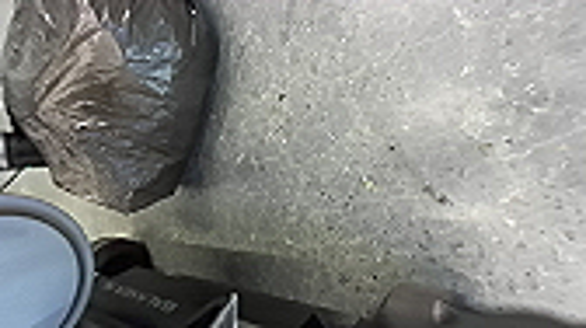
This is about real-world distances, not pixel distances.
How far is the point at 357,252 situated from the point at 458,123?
0.188 meters

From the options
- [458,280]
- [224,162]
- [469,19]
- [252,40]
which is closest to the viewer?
[469,19]

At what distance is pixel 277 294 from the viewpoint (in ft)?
1.547

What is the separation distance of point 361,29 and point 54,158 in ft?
1.407

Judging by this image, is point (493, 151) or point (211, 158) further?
point (211, 158)

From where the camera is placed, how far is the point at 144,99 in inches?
15.19

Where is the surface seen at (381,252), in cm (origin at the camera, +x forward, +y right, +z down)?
(36.9, 10.5, 10.5)

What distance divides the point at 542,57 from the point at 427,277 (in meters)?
0.236

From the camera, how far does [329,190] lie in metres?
0.396

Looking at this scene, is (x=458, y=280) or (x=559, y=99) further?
(x=458, y=280)

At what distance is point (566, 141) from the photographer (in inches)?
10.31

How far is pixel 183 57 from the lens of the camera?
0.396 meters

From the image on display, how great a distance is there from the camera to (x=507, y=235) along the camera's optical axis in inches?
11.62

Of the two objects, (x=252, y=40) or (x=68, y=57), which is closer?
(x=68, y=57)

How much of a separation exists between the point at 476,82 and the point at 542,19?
0.065 metres

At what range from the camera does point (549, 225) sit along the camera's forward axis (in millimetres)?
276

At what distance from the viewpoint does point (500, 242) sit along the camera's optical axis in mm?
299

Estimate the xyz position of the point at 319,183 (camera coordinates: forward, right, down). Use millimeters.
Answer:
(403, 34, 25)

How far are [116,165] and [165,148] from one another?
0.063m

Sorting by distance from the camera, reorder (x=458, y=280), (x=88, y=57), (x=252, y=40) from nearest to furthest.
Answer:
(x=458, y=280) → (x=88, y=57) → (x=252, y=40)

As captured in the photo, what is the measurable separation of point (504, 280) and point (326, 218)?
195mm

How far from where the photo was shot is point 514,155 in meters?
0.284

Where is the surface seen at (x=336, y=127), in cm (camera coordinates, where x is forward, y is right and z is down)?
(37.8, 5.3, -4.4)
